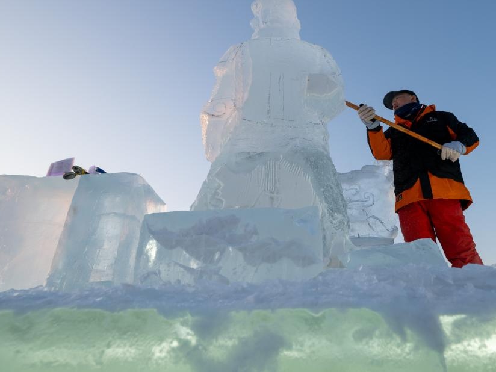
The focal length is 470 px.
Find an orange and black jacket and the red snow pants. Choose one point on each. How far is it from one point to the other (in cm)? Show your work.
Orange and black jacket: pixel (424, 157), depth ~ 372.9 cm
Red snow pants: pixel (440, 228), depth ~ 359.8 cm
Gap in the image plane ~ 56.2 cm
Depth gap = 372.9 - 359.8 = 13.1 cm
Total distance = sqrt(gap in the image plane**2 + depth gap**2) = sqrt(56.2**2 + 13.1**2) = 57.7 cm
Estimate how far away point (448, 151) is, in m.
3.535
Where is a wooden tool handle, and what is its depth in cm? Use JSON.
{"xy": [398, 128], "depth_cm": 352.5}
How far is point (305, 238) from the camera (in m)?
2.355
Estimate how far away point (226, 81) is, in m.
3.603
